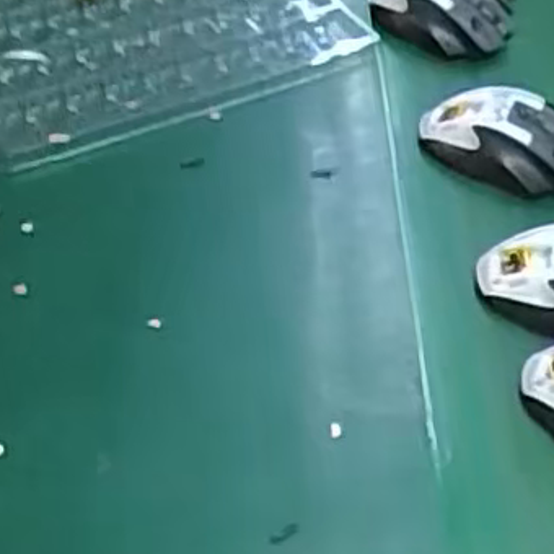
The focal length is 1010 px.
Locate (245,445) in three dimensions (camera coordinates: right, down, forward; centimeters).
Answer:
(-1.6, 8.6, 51.7)

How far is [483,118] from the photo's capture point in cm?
69.5

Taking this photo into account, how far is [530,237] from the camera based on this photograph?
0.622 metres

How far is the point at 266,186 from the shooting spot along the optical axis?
0.657 m

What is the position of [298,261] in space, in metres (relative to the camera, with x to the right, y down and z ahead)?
(0.013, -0.009, 0.615)

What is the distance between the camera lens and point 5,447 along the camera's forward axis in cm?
51.2

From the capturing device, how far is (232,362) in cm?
55.5

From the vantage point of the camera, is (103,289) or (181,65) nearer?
(103,289)

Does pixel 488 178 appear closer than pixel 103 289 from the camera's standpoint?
No

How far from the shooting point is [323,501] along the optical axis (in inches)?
19.86

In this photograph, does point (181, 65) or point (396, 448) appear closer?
point (396, 448)

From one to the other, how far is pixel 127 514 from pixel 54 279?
0.515ft

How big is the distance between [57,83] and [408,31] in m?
0.284

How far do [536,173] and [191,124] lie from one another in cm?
23.6

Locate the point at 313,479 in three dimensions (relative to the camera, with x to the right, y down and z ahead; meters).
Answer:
(0.019, 0.103, 0.511)

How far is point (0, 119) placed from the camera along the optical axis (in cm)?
68.5

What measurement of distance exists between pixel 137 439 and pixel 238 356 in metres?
0.077

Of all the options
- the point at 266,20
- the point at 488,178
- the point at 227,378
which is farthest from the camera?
the point at 266,20

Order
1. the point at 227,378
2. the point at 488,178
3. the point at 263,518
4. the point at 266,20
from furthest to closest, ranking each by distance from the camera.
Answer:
1. the point at 266,20
2. the point at 488,178
3. the point at 227,378
4. the point at 263,518

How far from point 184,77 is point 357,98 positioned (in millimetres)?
126

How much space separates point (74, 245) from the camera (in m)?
0.605

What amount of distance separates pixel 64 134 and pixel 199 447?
25.9 cm

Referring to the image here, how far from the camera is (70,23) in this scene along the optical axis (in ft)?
2.497
